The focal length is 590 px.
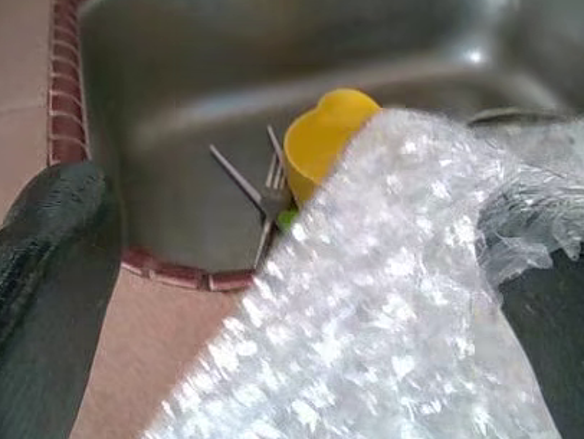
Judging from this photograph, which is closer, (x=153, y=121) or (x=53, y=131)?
(x=53, y=131)

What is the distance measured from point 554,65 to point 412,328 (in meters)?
0.45

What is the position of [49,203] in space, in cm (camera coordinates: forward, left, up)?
(8.4, 3.6, 0.2)

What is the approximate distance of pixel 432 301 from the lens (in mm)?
125

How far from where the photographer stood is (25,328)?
0.211ft

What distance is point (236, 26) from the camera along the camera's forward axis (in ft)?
1.55

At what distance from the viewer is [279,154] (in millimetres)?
487

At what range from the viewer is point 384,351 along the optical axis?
12.2cm

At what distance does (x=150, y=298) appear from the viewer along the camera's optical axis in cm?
20.2

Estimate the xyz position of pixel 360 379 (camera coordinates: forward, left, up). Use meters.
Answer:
(0.120, -0.014, -0.032)

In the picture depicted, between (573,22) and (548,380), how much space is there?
1.527 ft

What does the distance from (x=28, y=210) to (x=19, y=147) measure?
0.676ft

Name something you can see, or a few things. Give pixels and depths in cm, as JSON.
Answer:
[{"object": "bubble wrap", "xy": [412, 308], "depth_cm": 12.5}]

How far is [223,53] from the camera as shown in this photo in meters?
0.48

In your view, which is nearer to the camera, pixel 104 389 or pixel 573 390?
pixel 573 390

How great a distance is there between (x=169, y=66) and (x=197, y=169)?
8.7 centimetres

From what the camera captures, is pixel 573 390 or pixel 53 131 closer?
pixel 573 390

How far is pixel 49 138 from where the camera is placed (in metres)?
0.27
